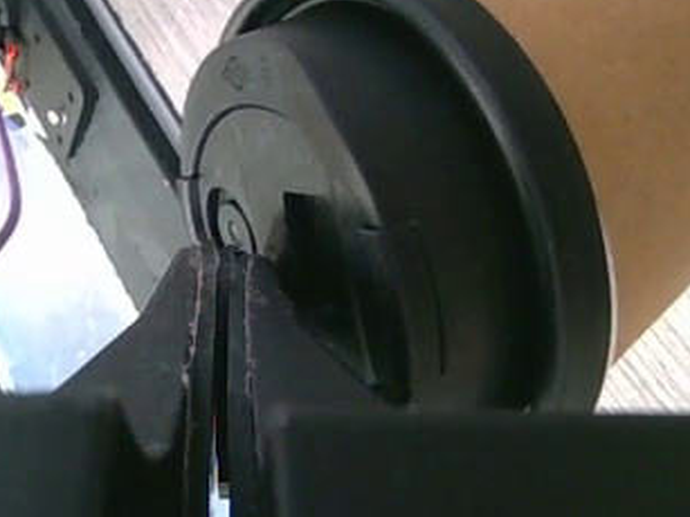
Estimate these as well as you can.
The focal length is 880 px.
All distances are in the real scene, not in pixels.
**Distance between the spot at (441,167) and the spot at (324,288) please**
The Euclidean distance from the spot at (441,167) to the spot at (324,288) measures 2.6cm.

**Distance between the spot at (457,86) and the spot at (23,21) please**
The Euclidean distance from the spot at (457,86) to the spot at (23,21) measures 38.8cm.

**Distance between the spot at (160,37) and the spot at (140,356) please**
The Euclidean distance from the spot at (160,37) to the spot at (140,356) measures 29.1cm.

**What's the depth to the spot at (592,338)?**
The camera's distance to the spot at (592,338) comes out to 11.6cm.

**What's the z-distance of the spot at (160,37) from the camera?**
Seen from the camera, the spot at (160,37) lies at a depth of 36.0cm.

**Need the closer of the spot at (457,86) and the spot at (23,21) to the camera.**
For the spot at (457,86) versus the spot at (23,21), closer to the camera is the spot at (457,86).

**How much depth separates the spot at (140,356) from the spot at (324,288)?**
The depth offset of the spot at (324,288) relative to the spot at (140,356) is 3.1cm.

**Range to the spot at (441,167)?**
Relative to the camera, the spot at (441,167) sits at a depth of 11.2cm.

